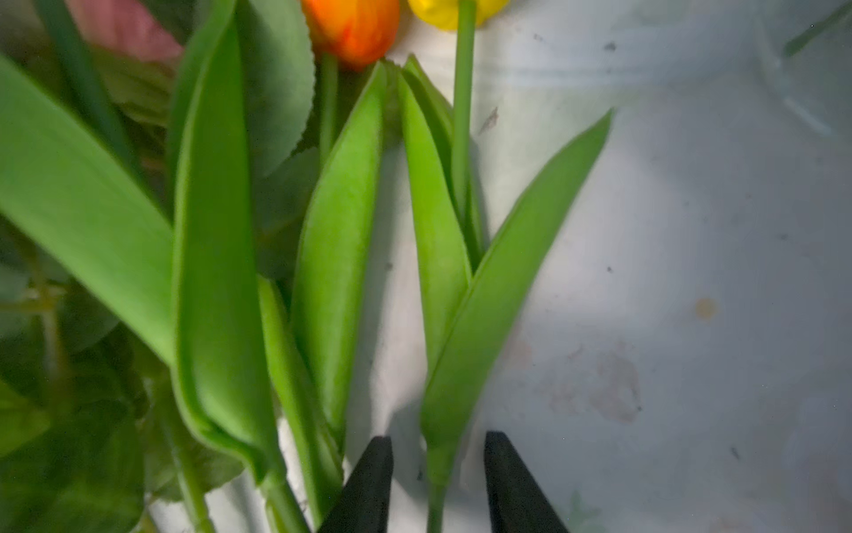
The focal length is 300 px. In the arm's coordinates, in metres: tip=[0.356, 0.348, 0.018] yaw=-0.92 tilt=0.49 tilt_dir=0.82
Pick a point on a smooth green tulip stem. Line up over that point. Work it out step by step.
Smooth green tulip stem: at (329, 60)
Where the gripper would land: (431, 447)
Gap right in the image ≈ -0.025 m
Gap up in the image ≈ 0.102 m
Image right, in the arm's axes = (cos(yaw), sin(yaw)) = (cos(-0.92), sin(-0.92)) = (0.606, -0.796)
Image up, in the arm's axes = (-sin(yaw), cos(yaw)) = (0.796, 0.606)
Move = gap right × image right + gap up × image up = -0.025 × (0.606, -0.796) + 0.102 × (0.796, 0.606) = (0.066, 0.082) m
Goal = tip + move = (0.356, 0.348) + (0.066, 0.082) = (0.422, 0.430) m
Length of the move = √(0.066² + 0.082²) = 0.105 m
Lined up before moving (within 0.02 m)? 0.105 ≥ 0.02, so no
